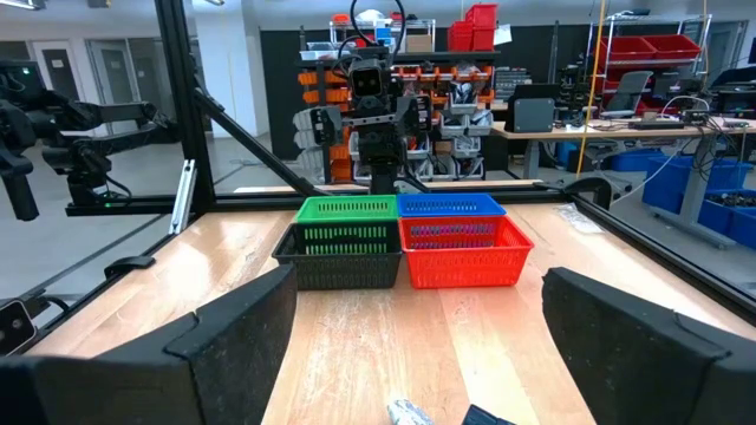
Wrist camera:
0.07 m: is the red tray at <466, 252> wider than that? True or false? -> true
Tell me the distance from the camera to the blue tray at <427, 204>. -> It's 0.606 m away.
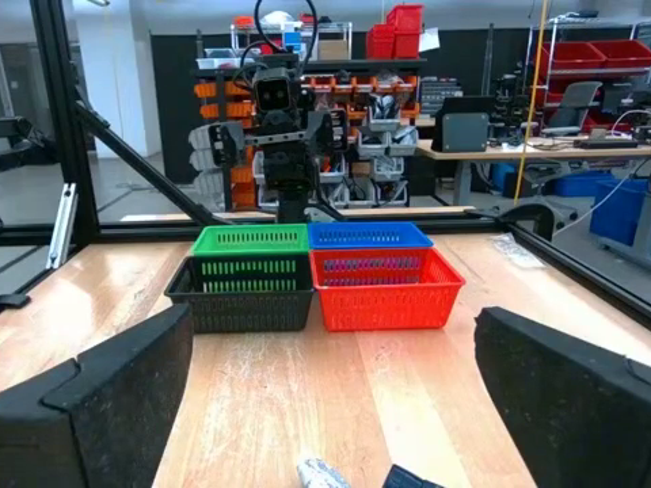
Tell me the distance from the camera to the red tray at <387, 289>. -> It's 0.430 m away.
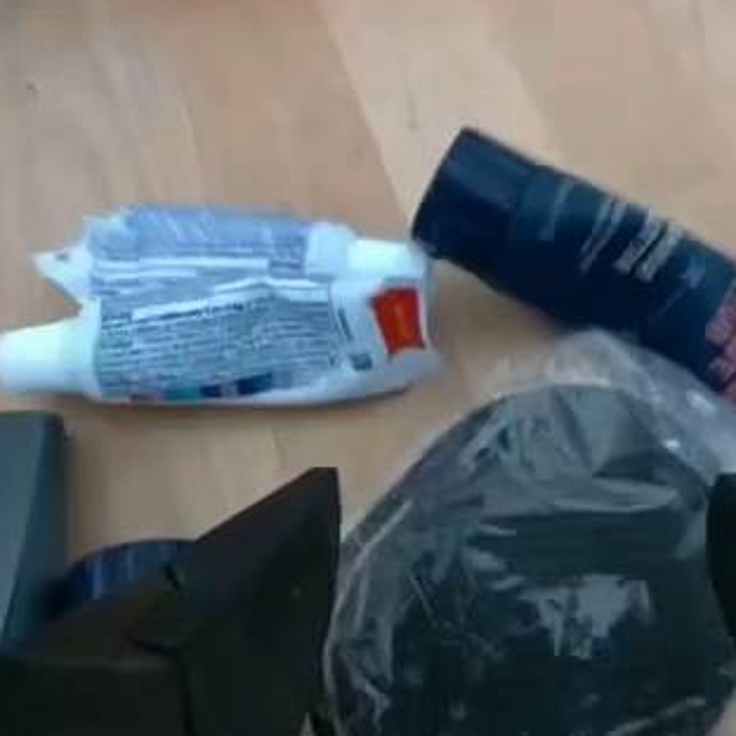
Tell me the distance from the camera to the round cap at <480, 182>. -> It's 0.164 m away.
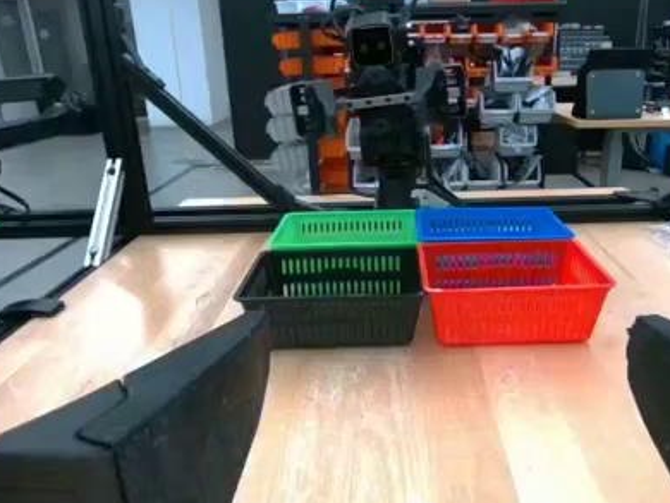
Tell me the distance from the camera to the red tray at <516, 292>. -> It's 0.429 m away.
